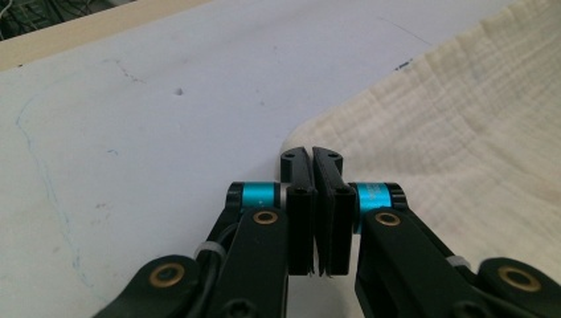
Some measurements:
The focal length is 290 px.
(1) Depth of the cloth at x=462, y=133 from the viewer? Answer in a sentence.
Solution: The camera is 0.183m from the cloth at x=462, y=133.
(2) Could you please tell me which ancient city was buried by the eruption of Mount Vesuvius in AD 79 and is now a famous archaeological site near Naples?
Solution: Pompeii
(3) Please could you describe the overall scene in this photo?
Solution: A black gripper with bright blue parts reaches in from the bottom of the view over a pale, marked surface. A cream cloth is spread across the right side, and a light brown edge with some wires beyond it shows at the top left.
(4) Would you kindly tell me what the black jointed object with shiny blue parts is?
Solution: A robotic gripper
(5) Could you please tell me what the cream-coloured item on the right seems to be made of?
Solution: It seems to be made of a thin, slightly wrinkled woven fabric.
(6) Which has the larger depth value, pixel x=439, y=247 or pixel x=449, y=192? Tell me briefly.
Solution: pixel x=449, y=192
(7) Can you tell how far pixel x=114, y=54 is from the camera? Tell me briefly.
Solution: 0.220m.
